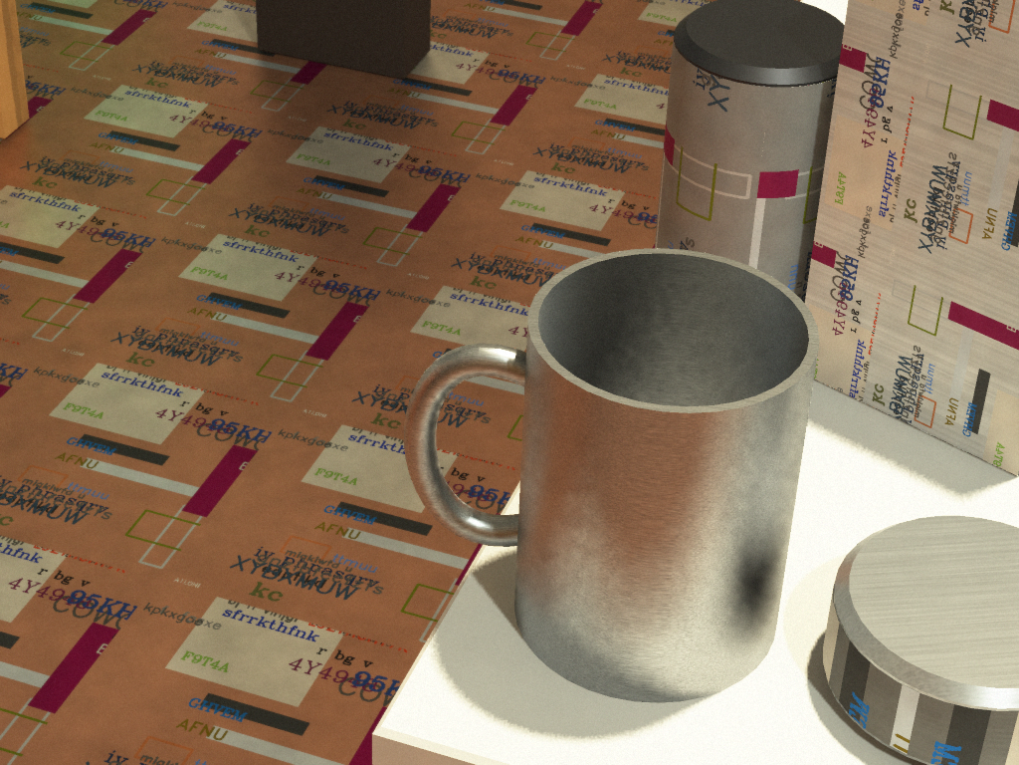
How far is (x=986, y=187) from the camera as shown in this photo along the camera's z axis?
2.180ft

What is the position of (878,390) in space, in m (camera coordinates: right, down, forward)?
(0.134, 0.003, 0.734)

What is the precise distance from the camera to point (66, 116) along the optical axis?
8.480 feet

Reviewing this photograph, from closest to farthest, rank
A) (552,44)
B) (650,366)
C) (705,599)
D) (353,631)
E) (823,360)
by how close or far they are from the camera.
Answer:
(705,599) → (650,366) → (823,360) → (353,631) → (552,44)

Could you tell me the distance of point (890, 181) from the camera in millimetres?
689

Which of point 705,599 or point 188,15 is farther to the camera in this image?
point 188,15

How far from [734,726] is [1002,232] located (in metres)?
0.191

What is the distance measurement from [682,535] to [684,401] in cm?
8.1

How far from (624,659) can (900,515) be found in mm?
136

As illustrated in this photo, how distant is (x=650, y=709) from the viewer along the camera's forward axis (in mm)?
610

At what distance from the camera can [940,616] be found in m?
0.597

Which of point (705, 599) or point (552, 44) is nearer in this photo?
point (705, 599)

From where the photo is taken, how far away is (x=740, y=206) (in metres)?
0.719

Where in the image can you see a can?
(748, 133)

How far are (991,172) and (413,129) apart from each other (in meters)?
1.962

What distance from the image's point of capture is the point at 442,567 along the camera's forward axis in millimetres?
1900

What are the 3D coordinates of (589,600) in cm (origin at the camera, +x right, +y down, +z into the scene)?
(2.4, 6.4, 59.6)

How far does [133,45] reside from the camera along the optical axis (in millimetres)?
2752
